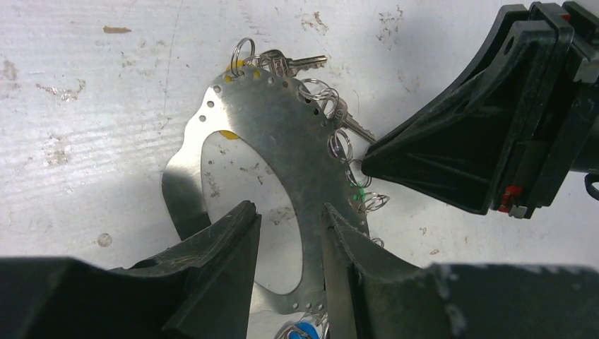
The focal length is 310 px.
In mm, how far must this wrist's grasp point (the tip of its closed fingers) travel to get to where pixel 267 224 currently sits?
51

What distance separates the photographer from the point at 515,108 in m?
0.136

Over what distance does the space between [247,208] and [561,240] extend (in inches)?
16.09

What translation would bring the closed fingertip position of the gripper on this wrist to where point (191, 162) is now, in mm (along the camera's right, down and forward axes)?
(-56, -23, 26)

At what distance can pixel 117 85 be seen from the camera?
15.9cm

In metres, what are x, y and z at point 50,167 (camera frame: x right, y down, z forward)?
(-0.120, -0.003, 0.147)

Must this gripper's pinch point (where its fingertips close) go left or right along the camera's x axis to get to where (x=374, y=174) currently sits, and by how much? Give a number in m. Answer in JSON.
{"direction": "right", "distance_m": 0.057}

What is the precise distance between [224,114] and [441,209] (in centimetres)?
20.0

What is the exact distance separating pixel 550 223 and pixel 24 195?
0.467 metres

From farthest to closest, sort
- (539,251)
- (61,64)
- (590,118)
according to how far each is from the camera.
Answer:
(539,251), (61,64), (590,118)

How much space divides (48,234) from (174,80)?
100mm

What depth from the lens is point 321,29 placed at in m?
0.214

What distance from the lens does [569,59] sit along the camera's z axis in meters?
0.120

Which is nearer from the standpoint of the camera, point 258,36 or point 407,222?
point 258,36

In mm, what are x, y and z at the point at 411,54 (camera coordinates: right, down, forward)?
(94, -99, 252)

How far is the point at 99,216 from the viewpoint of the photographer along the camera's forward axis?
0.510 feet

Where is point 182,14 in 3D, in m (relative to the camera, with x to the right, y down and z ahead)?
(-0.066, -0.091, 0.174)

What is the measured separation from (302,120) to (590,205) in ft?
1.381

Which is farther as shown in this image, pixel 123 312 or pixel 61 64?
pixel 61 64

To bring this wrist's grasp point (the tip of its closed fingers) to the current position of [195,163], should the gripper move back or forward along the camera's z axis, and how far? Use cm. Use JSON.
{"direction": "forward", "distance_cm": 2.7}

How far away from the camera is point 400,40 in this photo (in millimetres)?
247

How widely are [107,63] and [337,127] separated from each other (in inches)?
5.67

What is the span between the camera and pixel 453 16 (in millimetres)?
275

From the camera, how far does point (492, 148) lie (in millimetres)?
155

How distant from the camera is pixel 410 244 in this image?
0.822ft

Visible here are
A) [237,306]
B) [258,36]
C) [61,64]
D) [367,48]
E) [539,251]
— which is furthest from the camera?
[539,251]

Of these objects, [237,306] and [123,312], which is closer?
[123,312]
